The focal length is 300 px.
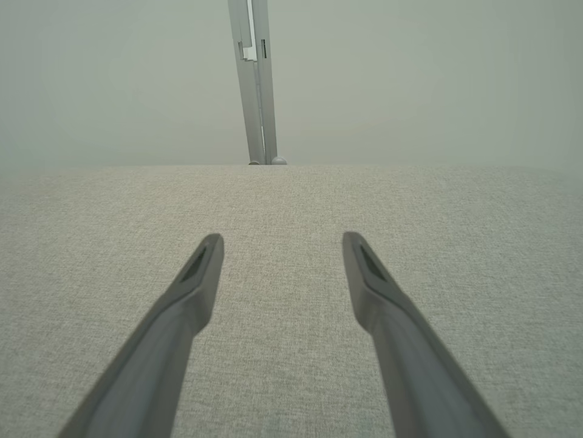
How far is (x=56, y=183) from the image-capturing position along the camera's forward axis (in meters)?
0.41

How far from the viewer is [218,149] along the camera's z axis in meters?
0.76

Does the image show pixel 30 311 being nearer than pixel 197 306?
No

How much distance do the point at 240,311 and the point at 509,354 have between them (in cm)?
17.6

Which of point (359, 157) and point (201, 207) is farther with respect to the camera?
point (359, 157)

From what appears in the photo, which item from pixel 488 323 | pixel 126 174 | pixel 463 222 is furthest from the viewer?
pixel 126 174

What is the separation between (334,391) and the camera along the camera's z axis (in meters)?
0.18

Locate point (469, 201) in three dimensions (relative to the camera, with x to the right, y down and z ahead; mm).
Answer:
(192, -19, 334)

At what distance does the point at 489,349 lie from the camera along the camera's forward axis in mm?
195

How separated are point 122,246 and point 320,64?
54.4 cm

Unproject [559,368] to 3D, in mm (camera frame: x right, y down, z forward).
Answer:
(163, 90, 184)

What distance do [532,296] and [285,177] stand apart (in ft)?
0.91

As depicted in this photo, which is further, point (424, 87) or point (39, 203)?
point (424, 87)

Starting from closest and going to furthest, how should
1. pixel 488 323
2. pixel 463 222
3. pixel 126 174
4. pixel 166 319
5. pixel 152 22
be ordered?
pixel 166 319, pixel 488 323, pixel 463 222, pixel 126 174, pixel 152 22

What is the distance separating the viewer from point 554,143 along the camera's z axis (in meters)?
0.66

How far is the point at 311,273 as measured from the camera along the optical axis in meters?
0.24

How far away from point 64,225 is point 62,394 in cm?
20.3

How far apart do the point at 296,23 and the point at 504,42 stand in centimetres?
39.3

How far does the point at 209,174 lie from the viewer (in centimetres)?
41.6

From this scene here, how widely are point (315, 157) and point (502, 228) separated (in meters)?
0.51

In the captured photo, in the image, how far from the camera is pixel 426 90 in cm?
63.3

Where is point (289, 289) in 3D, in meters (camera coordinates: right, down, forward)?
(-0.002, 0.055, 0.233)

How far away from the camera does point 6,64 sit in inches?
26.38
